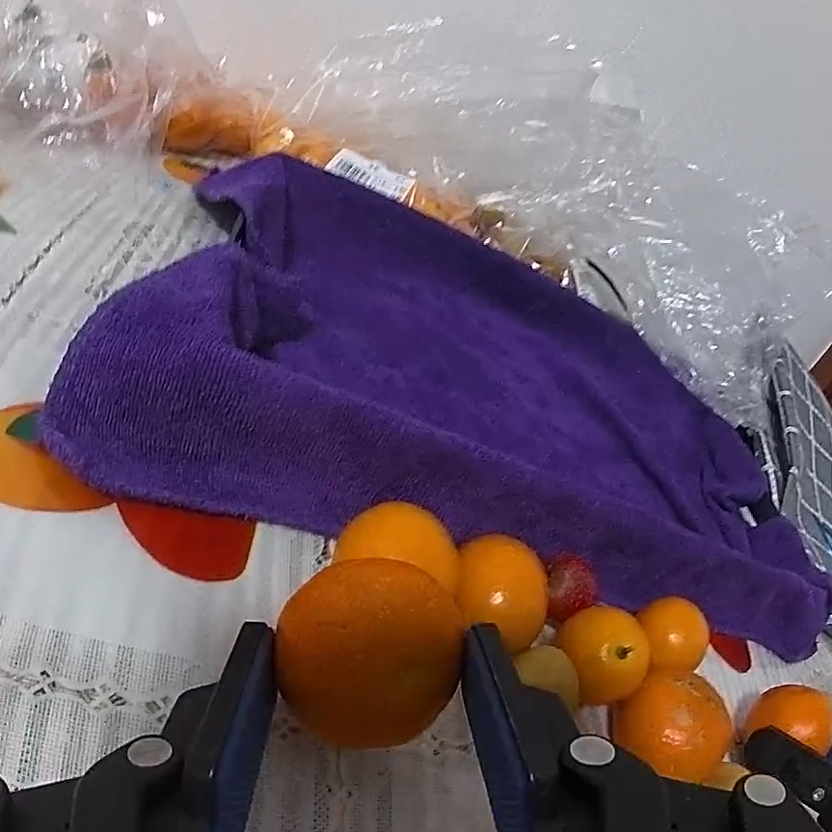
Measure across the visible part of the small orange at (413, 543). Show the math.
Actual span ≈ 3.0 cm
Edges: (347, 525), (458, 556)
Span in the image = √((458 - 347)² + (556 - 525)²) = 115 px
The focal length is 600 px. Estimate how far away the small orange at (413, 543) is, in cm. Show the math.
Distance = focal length × actual span / span in the image = 600 × 3.0 / 115 = 15.7 cm
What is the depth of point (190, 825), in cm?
6.6
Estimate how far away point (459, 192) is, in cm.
39.0
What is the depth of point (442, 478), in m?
0.170
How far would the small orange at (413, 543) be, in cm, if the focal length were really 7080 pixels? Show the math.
Distance = focal length × actual span / span in the image = 7080 × 3.0 / 115 = 184.7 cm
